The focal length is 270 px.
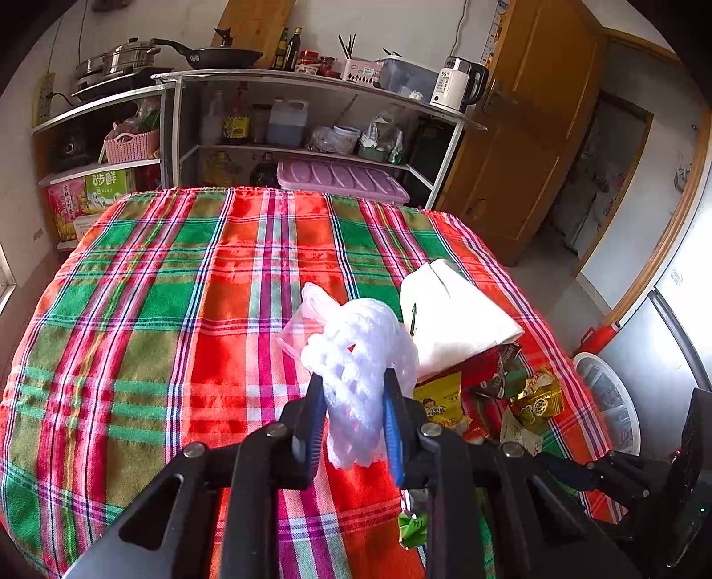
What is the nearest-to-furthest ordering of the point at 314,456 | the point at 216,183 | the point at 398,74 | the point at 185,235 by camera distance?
the point at 314,456 < the point at 185,235 < the point at 398,74 < the point at 216,183

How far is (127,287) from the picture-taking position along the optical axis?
0.179 meters

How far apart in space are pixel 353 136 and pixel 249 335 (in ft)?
3.740

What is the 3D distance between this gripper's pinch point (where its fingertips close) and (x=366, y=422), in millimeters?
34

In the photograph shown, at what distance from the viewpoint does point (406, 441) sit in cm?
7.2

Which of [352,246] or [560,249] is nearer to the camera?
[352,246]

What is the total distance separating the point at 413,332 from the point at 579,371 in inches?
16.75

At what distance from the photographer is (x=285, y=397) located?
0.156 metres

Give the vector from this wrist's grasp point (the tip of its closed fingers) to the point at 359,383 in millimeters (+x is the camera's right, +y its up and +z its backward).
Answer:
(3, 7, 34)

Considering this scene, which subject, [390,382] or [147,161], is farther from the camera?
[147,161]

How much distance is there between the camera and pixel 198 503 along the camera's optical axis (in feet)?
0.148

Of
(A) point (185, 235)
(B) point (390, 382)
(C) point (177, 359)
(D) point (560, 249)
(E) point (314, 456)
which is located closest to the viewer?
(E) point (314, 456)

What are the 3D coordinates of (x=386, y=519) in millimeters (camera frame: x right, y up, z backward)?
(19, -118, -117)

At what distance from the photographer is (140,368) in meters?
0.137

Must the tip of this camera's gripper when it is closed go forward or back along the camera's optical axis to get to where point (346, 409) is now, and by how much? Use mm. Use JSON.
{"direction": "back", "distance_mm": 35}

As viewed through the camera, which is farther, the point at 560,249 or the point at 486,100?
the point at 560,249

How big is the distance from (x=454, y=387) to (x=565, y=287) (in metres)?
2.273

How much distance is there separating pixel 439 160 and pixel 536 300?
1023 millimetres

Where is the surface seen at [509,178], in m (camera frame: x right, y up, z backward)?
(0.787, 0.639, -1.097)

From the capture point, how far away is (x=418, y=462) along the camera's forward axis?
0.065 meters

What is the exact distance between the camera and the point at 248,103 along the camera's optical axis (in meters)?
0.828

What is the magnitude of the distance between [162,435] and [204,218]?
24.8 cm

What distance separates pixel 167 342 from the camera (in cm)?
15.7

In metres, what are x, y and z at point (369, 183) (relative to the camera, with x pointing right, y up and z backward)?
(0.070, 0.497, -1.026)

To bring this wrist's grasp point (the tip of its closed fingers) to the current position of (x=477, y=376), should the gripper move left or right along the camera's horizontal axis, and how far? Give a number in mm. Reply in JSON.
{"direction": "right", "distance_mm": 83}

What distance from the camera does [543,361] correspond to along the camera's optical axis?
237mm

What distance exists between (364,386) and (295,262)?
17.9 centimetres
